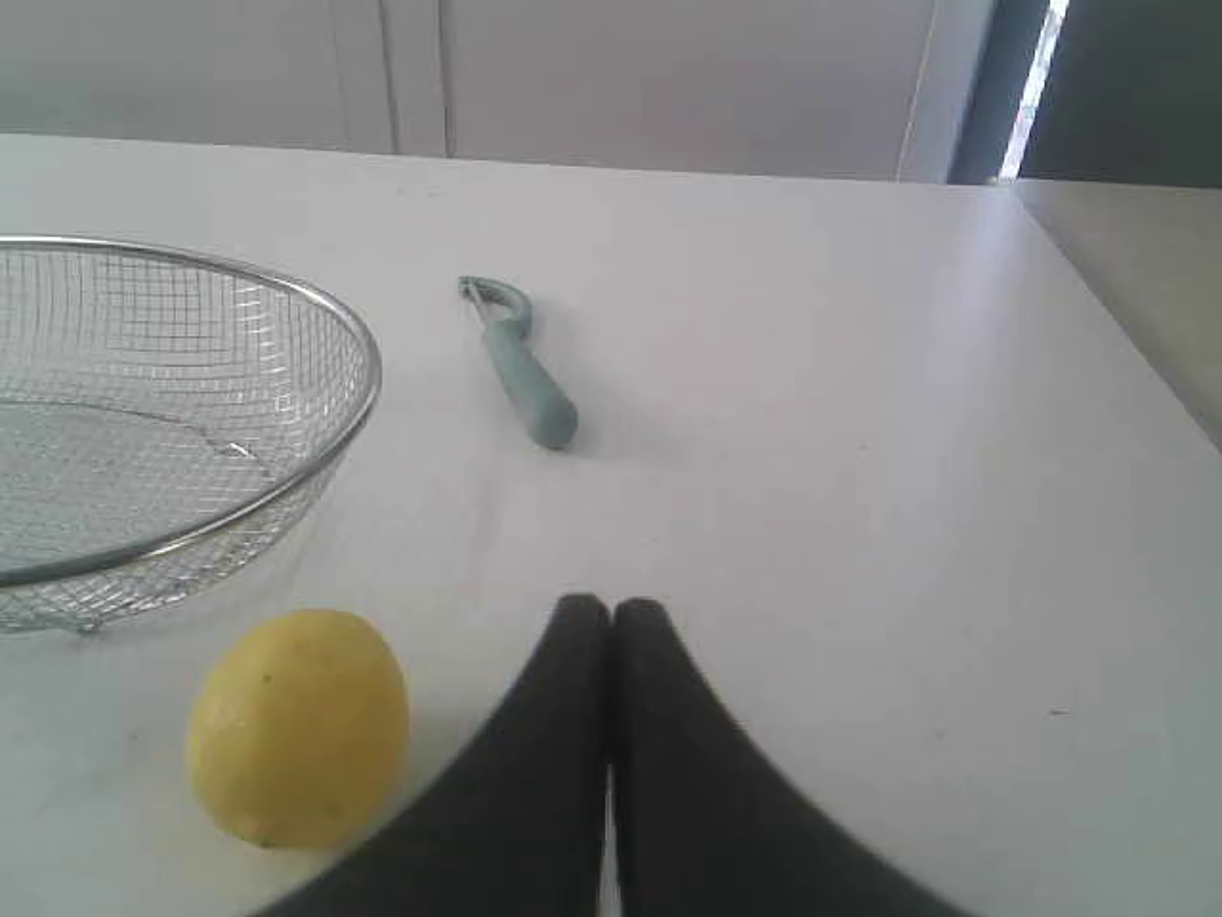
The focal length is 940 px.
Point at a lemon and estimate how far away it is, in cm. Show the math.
Location: (298, 717)
Endpoints: (296, 612), (296, 847)
Apparent size = 847 - 612 = 235 px
Real size ≈ 6.2 cm
Distance = focal length · real size / apparent size = 940 · 6.2 / 235 = 24.8 cm
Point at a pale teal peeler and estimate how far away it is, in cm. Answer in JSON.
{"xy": [545, 409], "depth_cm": 41.8}
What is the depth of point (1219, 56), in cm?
80.9
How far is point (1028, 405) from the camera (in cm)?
46.5
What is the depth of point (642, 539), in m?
0.377
